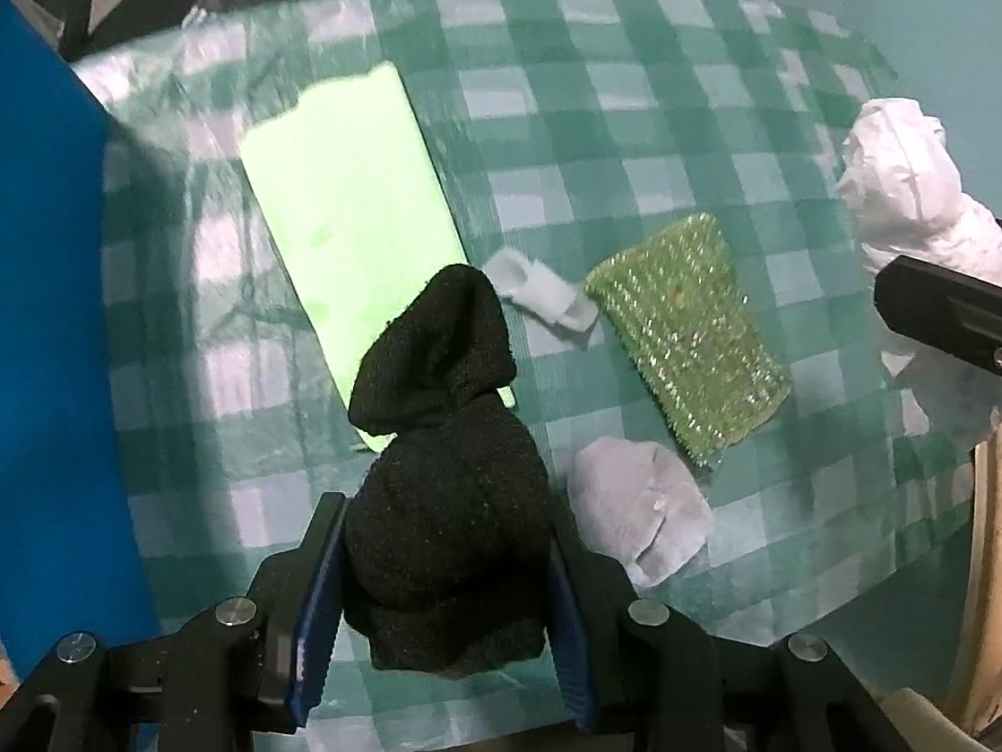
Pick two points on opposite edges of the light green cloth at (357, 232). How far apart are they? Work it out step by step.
Physical size ≈ 7.7 cm
Edges: (282, 262), (445, 198)
Apparent size = √((445 − 282)² + (262 − 198)²) = 175 px
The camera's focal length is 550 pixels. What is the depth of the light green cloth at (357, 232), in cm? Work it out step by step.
Depth = focal length × physical size / apparent size = 550 × 7.7 / 175 = 24.2 cm
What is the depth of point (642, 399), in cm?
23.9
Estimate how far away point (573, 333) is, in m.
0.240
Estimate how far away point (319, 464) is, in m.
0.226
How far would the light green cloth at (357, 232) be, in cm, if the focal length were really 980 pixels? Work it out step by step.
Depth = focal length × physical size / apparent size = 980 × 7.7 / 175 = 43.1 cm
